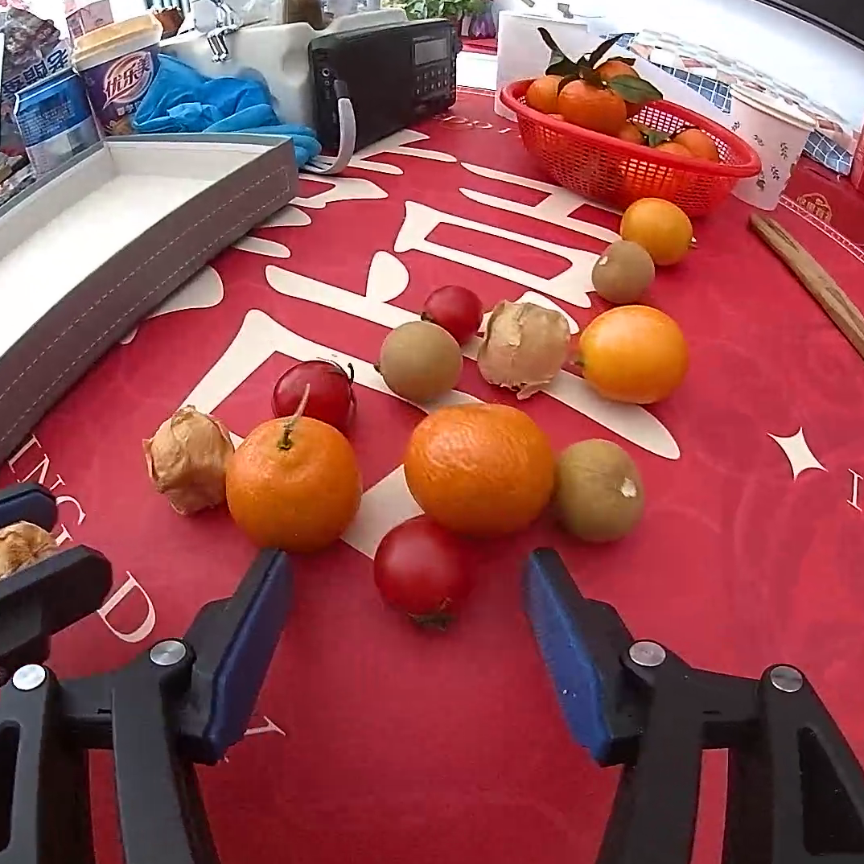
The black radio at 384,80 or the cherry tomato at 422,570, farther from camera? The black radio.
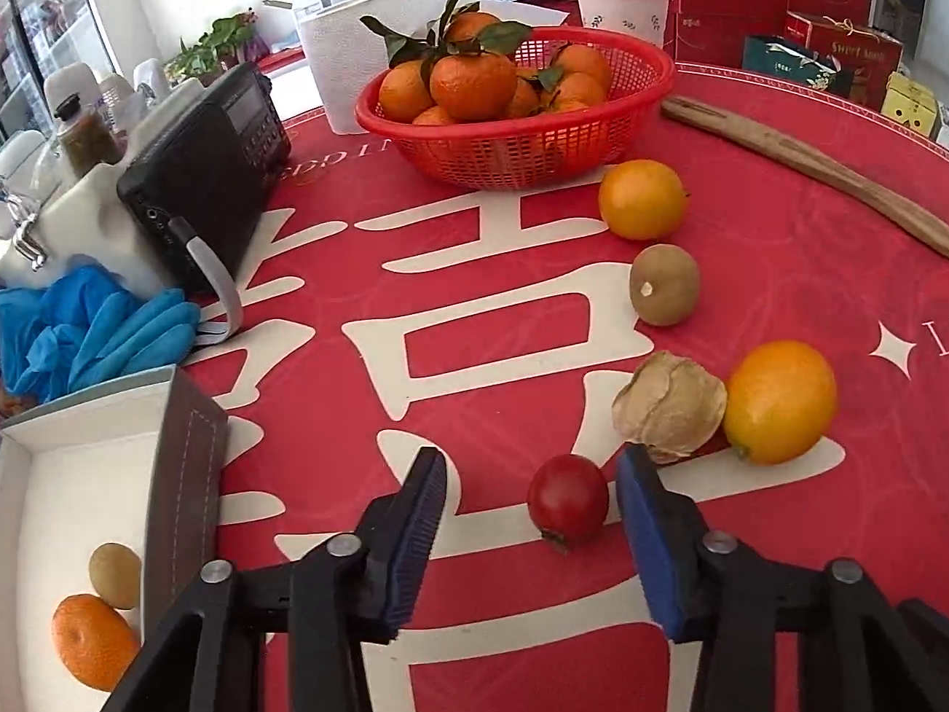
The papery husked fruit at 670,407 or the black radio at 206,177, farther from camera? The black radio.
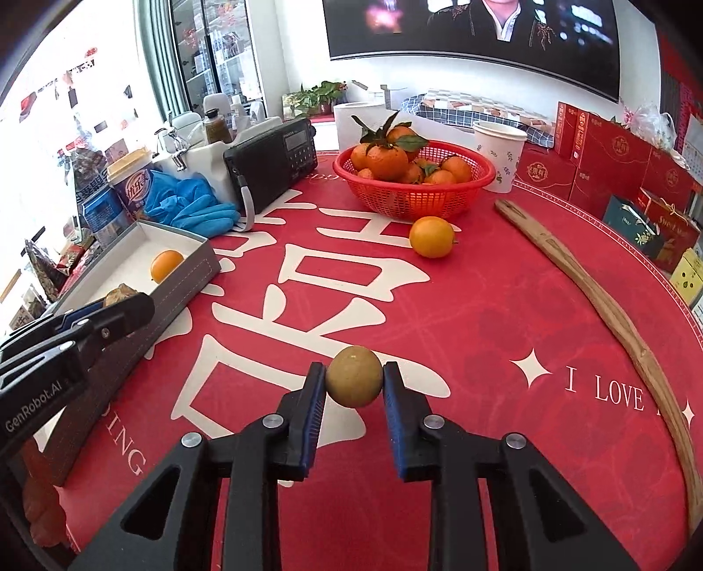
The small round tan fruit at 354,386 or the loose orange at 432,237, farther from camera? The loose orange.
